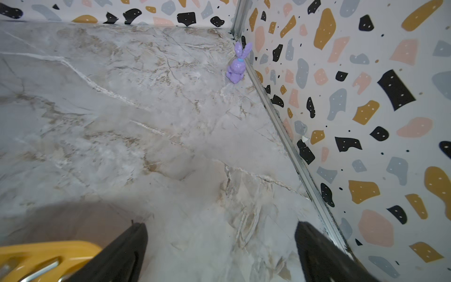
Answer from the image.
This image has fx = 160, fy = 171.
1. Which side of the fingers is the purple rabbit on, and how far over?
right: 3.1 cm
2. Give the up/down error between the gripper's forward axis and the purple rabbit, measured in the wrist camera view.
up: 6.2 cm
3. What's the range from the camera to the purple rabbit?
37.0 cm
